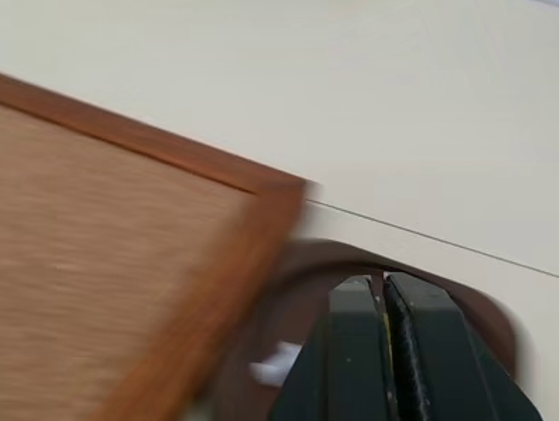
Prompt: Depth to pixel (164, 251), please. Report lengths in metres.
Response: 0.188 m

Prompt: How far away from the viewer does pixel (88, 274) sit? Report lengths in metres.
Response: 0.175 m

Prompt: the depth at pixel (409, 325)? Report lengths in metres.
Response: 0.074 m

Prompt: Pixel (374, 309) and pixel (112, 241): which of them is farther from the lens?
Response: pixel (112, 241)

